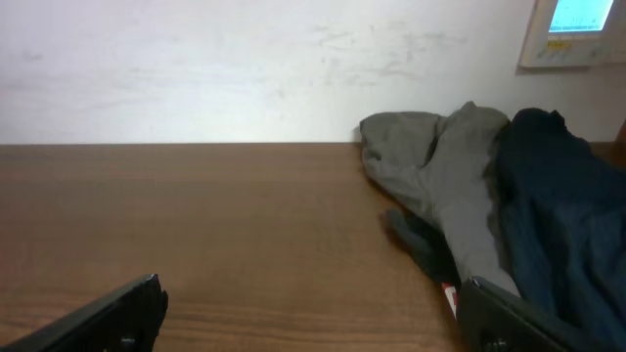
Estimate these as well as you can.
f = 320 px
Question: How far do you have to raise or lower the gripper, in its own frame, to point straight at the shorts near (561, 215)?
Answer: 0.079 m down

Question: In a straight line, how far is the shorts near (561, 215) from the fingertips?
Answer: 0.292 m

